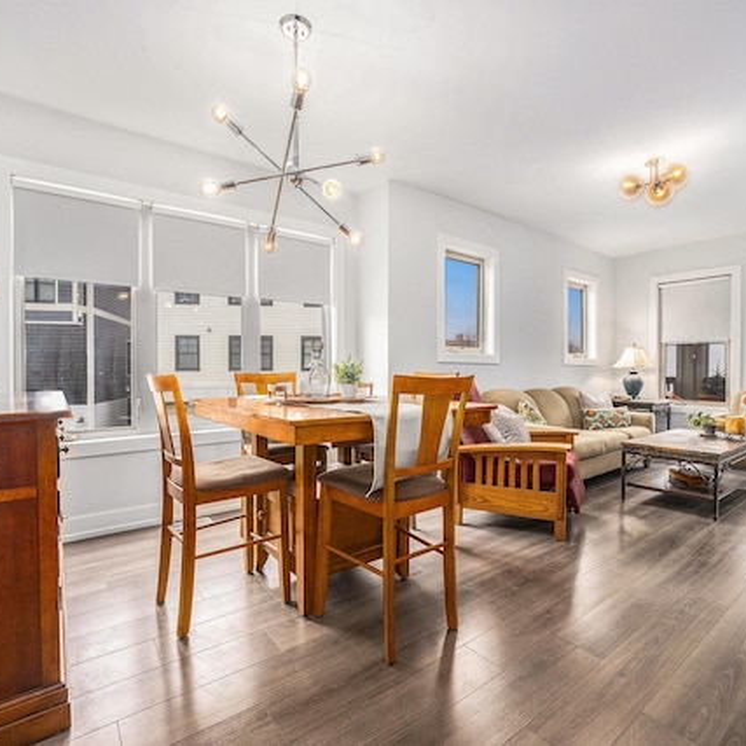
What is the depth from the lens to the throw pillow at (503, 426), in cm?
351.4
